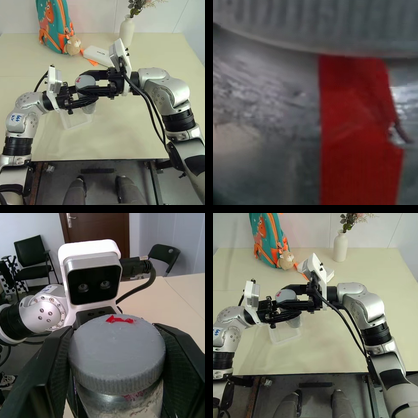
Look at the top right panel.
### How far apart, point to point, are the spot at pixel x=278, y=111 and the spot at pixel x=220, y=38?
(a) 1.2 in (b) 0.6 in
b

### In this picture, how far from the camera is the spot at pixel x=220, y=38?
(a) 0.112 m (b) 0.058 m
b

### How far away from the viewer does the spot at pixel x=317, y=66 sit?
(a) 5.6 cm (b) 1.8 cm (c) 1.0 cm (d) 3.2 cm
a

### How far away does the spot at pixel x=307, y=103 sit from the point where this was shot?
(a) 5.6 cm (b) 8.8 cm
a

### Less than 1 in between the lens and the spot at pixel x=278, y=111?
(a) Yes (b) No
b

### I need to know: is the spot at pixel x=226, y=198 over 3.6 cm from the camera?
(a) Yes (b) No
a

